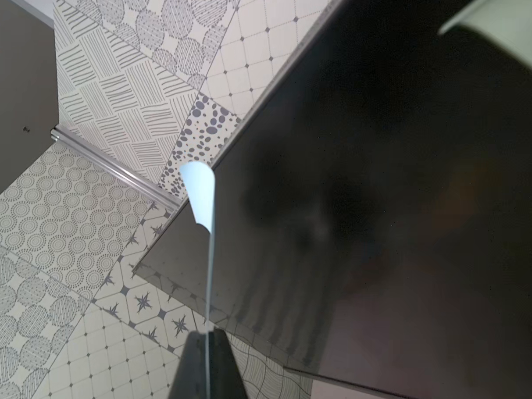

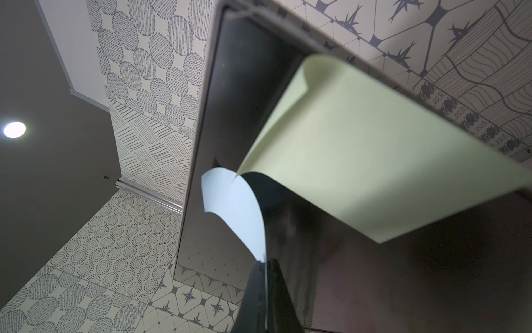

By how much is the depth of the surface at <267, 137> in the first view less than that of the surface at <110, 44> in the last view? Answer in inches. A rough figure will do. 12 inches
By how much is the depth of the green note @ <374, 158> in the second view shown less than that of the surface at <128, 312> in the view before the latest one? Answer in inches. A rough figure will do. 25 inches
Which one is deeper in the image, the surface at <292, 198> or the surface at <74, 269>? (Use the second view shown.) the surface at <74, 269>
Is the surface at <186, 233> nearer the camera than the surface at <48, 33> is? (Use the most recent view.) yes
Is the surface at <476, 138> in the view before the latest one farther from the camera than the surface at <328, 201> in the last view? yes
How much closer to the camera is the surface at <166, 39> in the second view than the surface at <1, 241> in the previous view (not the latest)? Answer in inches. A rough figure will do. 7 inches
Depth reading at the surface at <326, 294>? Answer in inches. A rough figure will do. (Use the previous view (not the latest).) 10 inches
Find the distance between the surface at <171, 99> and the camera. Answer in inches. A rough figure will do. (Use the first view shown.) 23 inches
